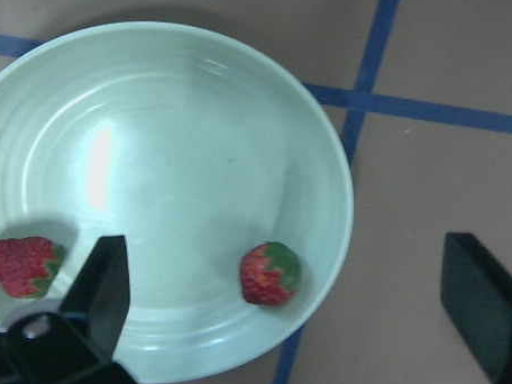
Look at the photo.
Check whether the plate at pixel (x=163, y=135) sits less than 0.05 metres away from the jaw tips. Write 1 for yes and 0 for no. 0
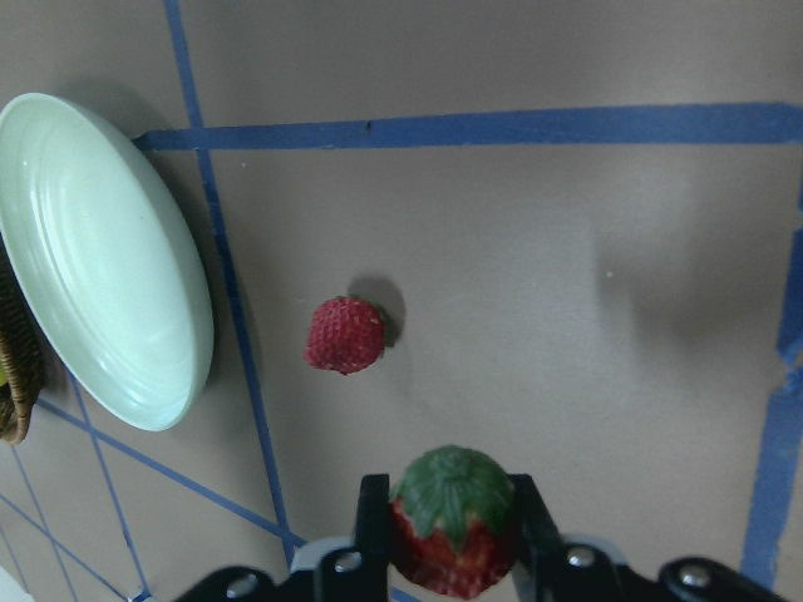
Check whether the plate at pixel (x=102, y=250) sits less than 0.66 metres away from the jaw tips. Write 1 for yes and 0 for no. 1
